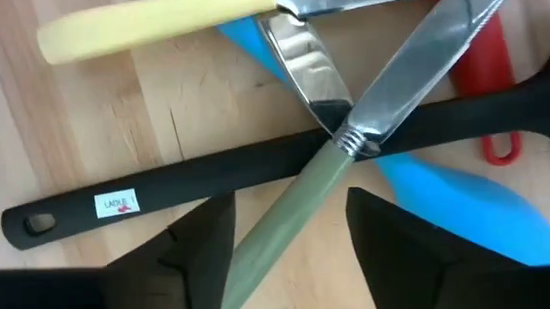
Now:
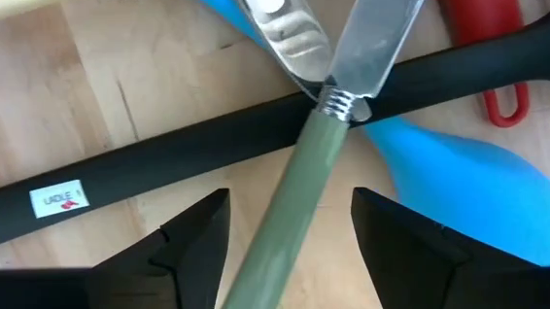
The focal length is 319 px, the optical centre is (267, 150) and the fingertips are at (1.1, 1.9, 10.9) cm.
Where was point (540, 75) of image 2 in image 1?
[526, 126]
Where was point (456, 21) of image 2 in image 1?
[459, 77]
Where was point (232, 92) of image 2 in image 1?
[263, 125]
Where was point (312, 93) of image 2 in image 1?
[331, 131]
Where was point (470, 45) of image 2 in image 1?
[469, 98]
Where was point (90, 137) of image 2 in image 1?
[145, 154]
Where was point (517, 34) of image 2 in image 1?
[509, 91]
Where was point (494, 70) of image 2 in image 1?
[487, 119]
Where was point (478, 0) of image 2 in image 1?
[478, 60]
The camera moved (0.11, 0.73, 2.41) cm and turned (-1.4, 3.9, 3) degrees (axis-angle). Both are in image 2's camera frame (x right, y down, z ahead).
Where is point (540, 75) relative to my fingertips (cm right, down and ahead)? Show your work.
Match in image 1: (526, 126)
Lens distortion: small
With the camera's turn undone = (526, 126) rotated by (1.4, -3.9, -3) degrees = (491, 107)
Disparity in x = 491 − 540 = -49 px
Pixels from centre = 491 − 267 = 224 px
Depth = (focal length × move right − pixels from centre × move ahead) / disparity = (319 × 0.11 − 224 × 2.41) / (-49) = (35.09 − 539.84) / (-49) = -504.75 / (-49) = 10.3 cm
Right of the camera ≈ 9.0 cm
Down from the camera ≈ -2.5 cm
Offset = (right, down, depth) − fingertips = (9.0, -2.5, 10.3) − (1.1, 1.9, 10.9) = (7.9, -4.4, -0.6) cm
Is that point where the fingertips would close? no
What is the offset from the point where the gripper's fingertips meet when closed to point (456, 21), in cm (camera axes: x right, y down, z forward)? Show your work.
Match in image 1: (459, 77)
Lens distortion: small
With the camera's turn undone = (459, 77) rotated by (1.4, -3.9, -3) degrees = (428, 62)
Disparity in y = 62 − 21 = 41 px
Pixels from centre = 62 − 150 = -88 px
Depth = (focal length × move down − pixels from centre × move ahead) / disparity = (319 × 0.73 − (-88) × 2.41) / 41 = (232.87 − (-212.08)) / 41 = 444.95 / 41 = 10.9 cm
Right of the camera = (x − centre x) × depth / focal length = (456 − 267) × 10.9 / 319 = 6.5 cm
Down from the camera = (y − centre y) × depth / focal length = (21 − 150) × 10.9 / 319 = -4.4 cm
Offset = (right, down, depth) − fingertips = (6.5, -4.4, 10.9) − (1.1, 1.9, 10.9) = (5.4, -6.3, 0.0) cm
Is that point where the fingertips would close? no
